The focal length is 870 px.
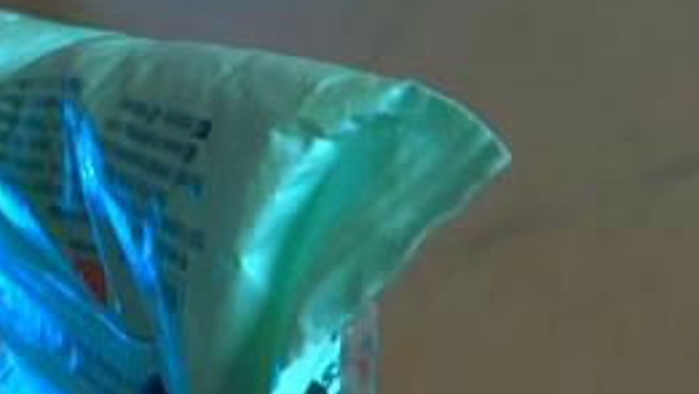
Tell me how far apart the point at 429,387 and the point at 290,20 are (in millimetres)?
133

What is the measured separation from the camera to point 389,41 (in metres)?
0.22

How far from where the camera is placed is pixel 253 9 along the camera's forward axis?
227 millimetres

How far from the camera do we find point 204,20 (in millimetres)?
232

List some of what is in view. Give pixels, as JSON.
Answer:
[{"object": "crinkled green-and-blue packet", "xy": [175, 188]}]

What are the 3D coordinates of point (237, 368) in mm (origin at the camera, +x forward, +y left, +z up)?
(77, 10, -15)

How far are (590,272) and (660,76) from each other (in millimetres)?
63

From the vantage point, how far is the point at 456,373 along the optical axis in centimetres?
28.6

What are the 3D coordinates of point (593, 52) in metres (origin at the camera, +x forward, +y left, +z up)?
(0.209, -0.056, 0.034)

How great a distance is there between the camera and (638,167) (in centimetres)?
22.4

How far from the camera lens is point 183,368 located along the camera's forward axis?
7.8 cm

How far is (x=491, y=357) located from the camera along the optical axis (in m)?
0.28

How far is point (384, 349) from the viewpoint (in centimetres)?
28.9
